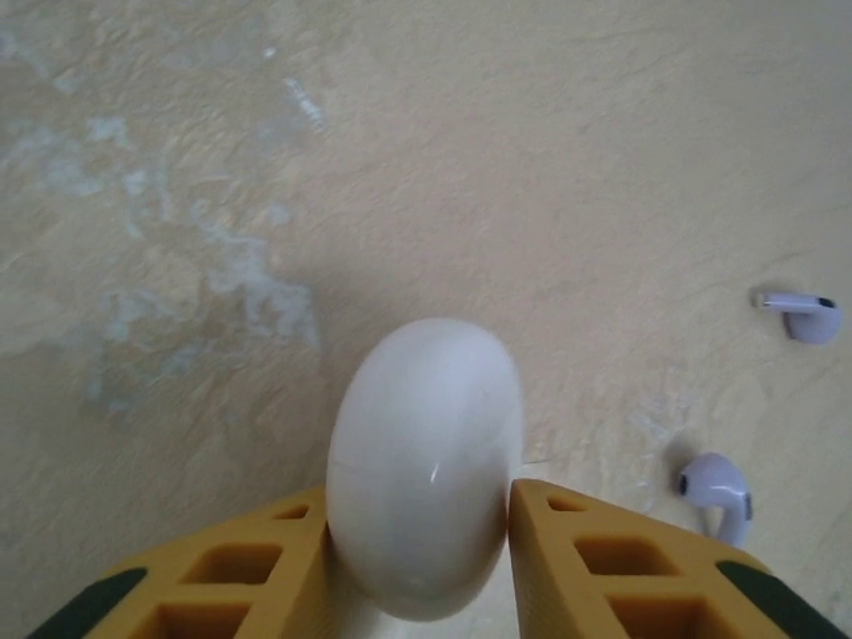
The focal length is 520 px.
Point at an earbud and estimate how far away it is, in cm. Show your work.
Position in the image: (711, 482)
Edge pixels: (693, 462), (748, 528)
Size in the image = √((748 − 693)² + (528 − 462)²) = 86 px
Real size ≈ 2.2 cm
Depth = focal length × real size ÷ size in the image = 520 × 2.2 ÷ 86 = 13.3 cm
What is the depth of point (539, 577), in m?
0.07
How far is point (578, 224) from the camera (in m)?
0.14
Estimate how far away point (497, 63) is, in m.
0.14
